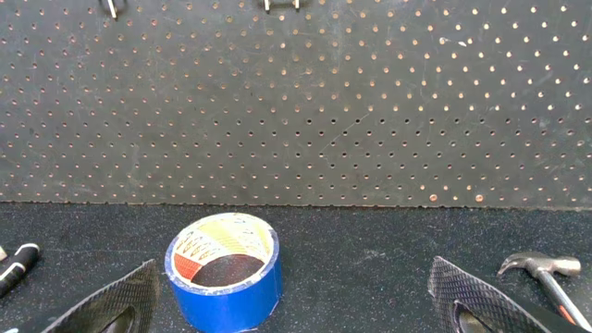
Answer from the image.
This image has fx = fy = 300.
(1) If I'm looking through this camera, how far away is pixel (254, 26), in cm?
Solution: 29.8 cm
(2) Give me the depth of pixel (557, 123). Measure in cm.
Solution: 31.1 cm
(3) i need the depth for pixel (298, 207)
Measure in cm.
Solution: 36.7 cm
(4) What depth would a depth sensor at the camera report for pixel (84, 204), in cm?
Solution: 38.7 cm
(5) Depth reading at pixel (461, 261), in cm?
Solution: 28.7 cm
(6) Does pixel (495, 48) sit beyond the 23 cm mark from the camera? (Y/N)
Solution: Y
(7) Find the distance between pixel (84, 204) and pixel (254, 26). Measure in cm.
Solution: 31.0 cm
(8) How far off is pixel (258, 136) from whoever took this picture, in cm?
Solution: 34.0 cm
